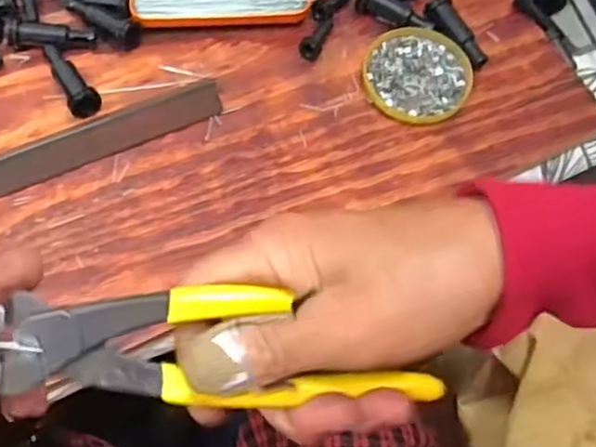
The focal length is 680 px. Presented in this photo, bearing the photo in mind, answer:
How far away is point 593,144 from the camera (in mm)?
564

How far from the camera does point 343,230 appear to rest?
0.241 meters

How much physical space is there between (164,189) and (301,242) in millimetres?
269

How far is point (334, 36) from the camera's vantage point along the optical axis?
560 millimetres

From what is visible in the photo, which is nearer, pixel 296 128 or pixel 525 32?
pixel 296 128

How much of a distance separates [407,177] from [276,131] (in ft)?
0.341

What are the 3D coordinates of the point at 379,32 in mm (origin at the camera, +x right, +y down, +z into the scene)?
(67, -157, 562)

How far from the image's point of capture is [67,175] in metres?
0.495

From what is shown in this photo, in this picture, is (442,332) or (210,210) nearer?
(442,332)

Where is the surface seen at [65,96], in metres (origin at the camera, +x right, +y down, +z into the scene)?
(-0.178, -0.097, 0.512)

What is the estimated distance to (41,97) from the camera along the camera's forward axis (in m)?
0.513

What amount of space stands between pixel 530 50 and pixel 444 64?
0.079m

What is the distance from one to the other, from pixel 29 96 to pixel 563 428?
0.623 m

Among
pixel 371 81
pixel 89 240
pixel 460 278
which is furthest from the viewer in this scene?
pixel 371 81

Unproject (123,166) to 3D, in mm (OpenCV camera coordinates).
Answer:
(-128, -42, 494)

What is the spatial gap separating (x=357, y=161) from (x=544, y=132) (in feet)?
0.489

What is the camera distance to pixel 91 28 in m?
0.543

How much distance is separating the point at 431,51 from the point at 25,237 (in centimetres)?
34.3

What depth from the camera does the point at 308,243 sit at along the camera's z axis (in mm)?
243

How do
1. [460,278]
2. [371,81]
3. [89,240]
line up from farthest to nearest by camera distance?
[371,81]
[89,240]
[460,278]

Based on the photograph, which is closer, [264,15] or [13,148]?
[13,148]

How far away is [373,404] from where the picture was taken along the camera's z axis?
25.0 centimetres

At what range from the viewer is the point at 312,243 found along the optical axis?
0.794ft
